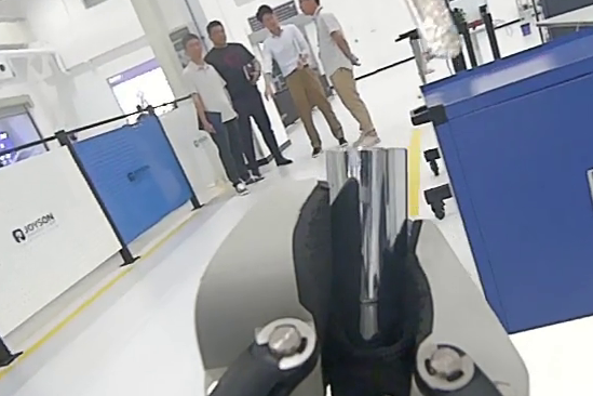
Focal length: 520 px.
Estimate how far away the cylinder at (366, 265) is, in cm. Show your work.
Physical span: about 4.4 cm
Endpoints: (366, 149), (366, 341)
Span in the image = 341 - 149 = 192 px
Distance from the camera = focal length * physical span / span in the image = 520 * 4.4 / 192 = 11.9 cm
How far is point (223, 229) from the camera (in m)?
4.294
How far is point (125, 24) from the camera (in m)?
5.709
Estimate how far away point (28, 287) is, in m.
3.392
